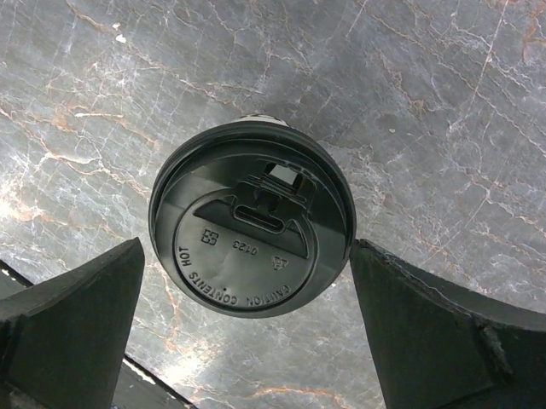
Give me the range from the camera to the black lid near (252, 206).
about 14.6 centimeters
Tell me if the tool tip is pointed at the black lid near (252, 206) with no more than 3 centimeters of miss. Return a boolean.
true
